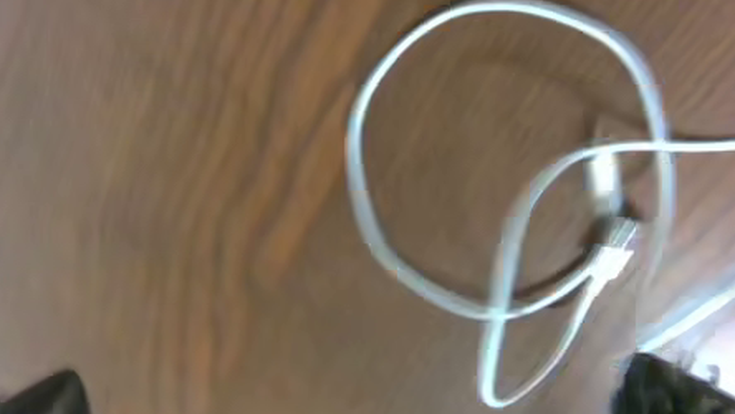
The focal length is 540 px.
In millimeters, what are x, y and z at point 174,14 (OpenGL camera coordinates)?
(-96, 95, -263)

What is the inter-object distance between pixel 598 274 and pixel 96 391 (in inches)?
13.11

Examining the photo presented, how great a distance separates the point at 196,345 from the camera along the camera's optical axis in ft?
1.03

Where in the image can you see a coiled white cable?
(369,209)

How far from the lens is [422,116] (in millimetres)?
227

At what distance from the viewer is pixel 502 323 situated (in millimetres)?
237

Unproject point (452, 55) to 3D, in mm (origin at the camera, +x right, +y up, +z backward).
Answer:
(33, 60, -217)

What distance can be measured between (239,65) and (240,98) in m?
0.02

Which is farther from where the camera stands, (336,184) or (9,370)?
(9,370)

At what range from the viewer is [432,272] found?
0.24 meters

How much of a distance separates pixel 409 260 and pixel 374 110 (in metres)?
0.07

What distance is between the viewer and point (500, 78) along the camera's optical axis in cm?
21.2

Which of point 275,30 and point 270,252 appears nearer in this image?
point 275,30

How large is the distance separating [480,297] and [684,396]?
15.9 cm

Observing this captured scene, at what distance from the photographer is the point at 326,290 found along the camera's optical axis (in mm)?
268

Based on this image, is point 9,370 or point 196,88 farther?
point 9,370

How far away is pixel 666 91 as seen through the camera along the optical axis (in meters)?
0.19

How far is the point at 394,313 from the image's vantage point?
25.7 centimetres
